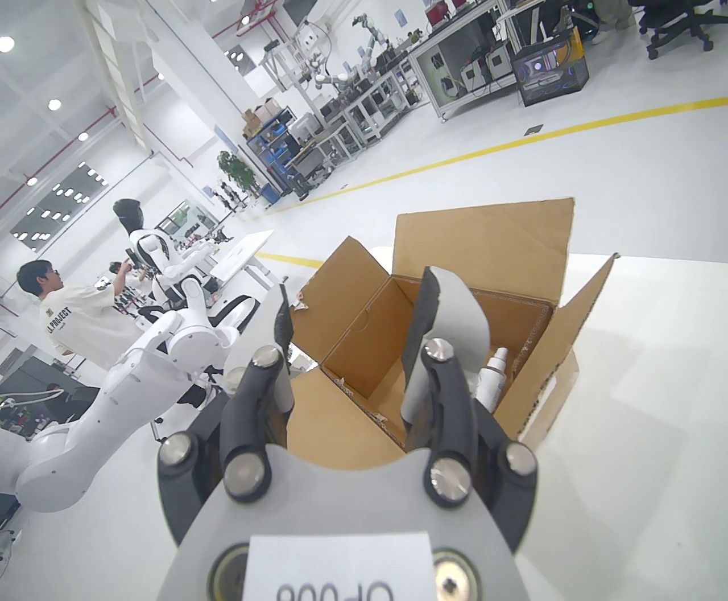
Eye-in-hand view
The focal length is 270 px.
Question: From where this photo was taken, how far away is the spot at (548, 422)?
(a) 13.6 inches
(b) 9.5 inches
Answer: (a) 13.6 inches

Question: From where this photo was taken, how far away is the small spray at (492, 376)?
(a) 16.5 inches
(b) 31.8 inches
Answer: (a) 16.5 inches

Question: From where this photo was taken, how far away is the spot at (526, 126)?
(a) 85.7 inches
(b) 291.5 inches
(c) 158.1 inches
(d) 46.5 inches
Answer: (a) 85.7 inches

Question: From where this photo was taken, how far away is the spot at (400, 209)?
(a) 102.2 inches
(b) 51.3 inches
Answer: (a) 102.2 inches

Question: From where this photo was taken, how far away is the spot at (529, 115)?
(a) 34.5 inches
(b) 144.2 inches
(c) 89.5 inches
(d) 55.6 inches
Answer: (c) 89.5 inches

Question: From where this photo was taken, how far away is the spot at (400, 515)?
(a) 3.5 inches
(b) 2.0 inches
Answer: (b) 2.0 inches

